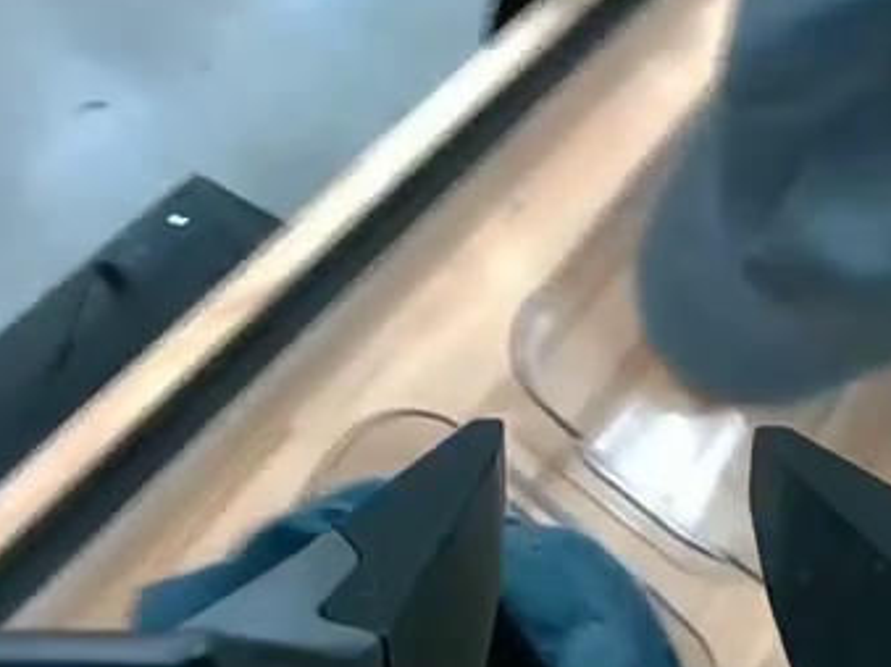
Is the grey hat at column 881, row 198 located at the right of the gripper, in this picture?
Yep.
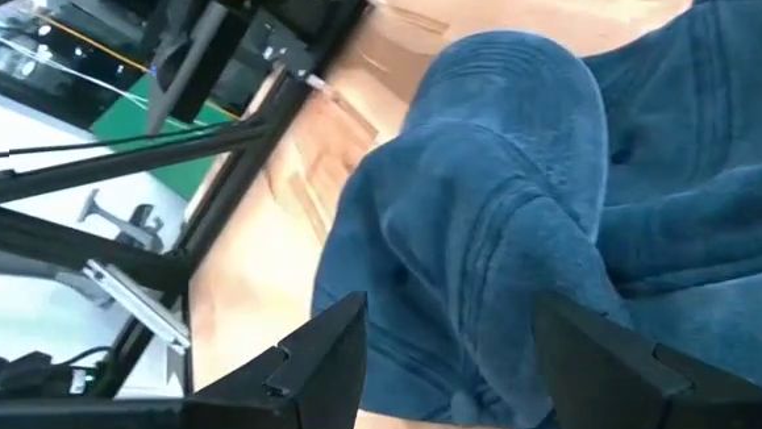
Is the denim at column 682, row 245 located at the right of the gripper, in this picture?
Yep.
